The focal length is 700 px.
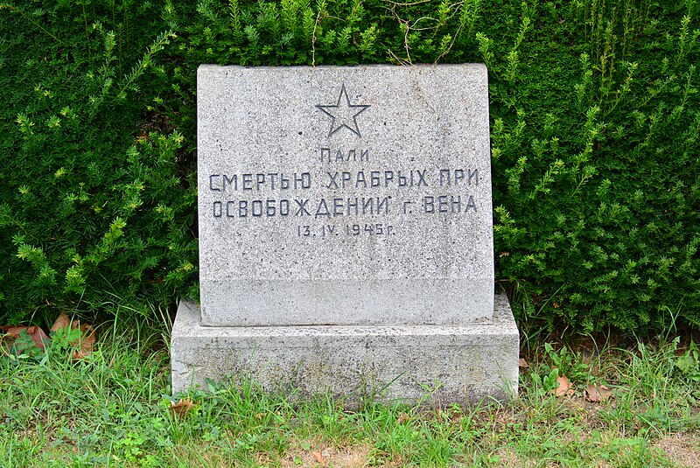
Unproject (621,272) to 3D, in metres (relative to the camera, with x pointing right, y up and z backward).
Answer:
(1.21, -0.17, -3.13)

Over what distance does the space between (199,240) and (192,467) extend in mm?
929

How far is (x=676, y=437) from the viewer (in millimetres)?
2814

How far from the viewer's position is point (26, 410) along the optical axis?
286cm

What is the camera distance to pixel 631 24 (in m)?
3.06

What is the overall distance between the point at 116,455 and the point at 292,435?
2.19 ft

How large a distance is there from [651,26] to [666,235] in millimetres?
910

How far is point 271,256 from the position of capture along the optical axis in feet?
9.77

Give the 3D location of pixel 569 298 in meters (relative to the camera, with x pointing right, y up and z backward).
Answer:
(1.01, -0.30, -3.23)

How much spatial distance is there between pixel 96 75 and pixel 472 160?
169cm

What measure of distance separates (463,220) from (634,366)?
1.04 metres

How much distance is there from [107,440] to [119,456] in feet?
0.41

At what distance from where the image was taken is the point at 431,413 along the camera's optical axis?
117 inches

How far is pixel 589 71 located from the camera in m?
3.01

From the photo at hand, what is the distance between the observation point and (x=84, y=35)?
3.09 metres

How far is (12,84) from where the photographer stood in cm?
308

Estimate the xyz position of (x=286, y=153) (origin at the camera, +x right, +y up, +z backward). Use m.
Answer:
(-0.27, 0.34, -3.00)

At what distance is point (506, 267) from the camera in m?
3.18
